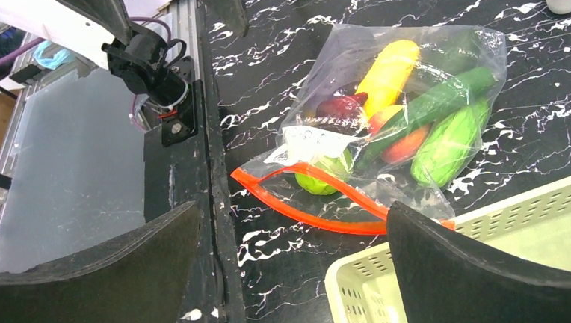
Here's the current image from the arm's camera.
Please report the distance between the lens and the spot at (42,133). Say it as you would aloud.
Thirty inches.
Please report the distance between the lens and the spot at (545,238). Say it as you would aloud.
Eleven inches.
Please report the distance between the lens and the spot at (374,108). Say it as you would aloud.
Fourteen inches.
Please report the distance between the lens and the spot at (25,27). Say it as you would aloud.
Eighteen inches.
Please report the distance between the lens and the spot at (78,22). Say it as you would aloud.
Eighteen inches.
